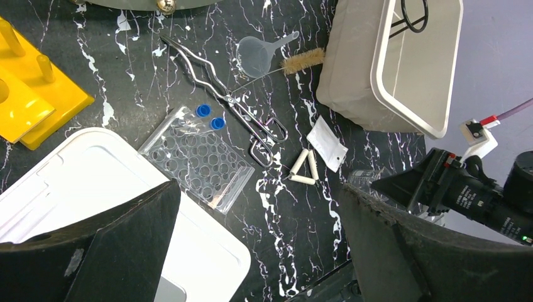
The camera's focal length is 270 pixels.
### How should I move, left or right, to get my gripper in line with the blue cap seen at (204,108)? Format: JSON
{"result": "left"}

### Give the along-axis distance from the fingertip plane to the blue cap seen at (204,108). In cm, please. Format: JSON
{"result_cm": 14.1}

